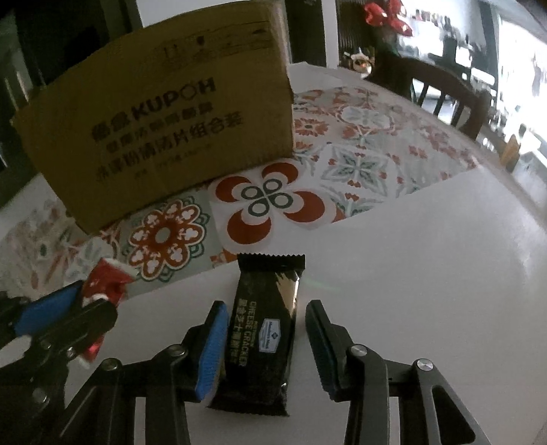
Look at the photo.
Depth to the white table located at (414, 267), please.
13.4 centimetres.
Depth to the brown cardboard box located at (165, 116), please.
15.0 centimetres.
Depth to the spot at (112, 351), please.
11.3 centimetres.
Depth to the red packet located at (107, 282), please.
9.9 centimetres.
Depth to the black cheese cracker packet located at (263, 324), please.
10.9 centimetres.
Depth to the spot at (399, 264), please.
13.6 centimetres.
